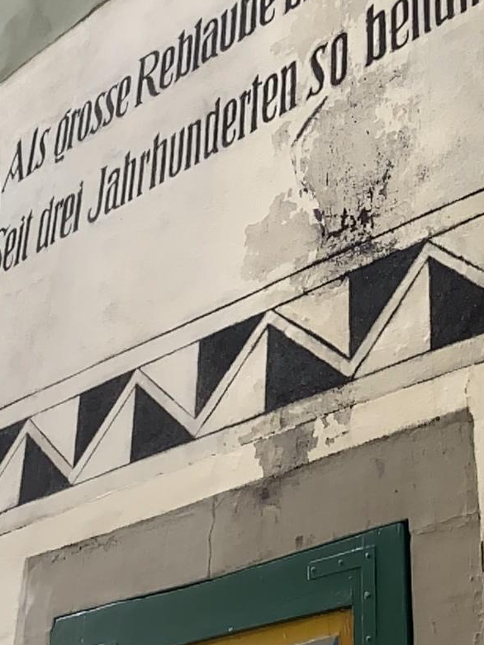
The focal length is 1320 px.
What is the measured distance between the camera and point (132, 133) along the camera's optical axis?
122 inches

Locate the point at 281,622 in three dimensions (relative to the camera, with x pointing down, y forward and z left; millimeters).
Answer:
(486, 2211, -65)

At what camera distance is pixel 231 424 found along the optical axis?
248 centimetres

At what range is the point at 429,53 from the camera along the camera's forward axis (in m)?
2.37

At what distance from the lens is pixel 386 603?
2044 mm

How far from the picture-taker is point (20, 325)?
3.23m

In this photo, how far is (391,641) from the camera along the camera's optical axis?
2.01 m

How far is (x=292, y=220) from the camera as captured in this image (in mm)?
2520

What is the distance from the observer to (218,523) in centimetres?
243

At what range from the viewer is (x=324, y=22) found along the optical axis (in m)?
2.65
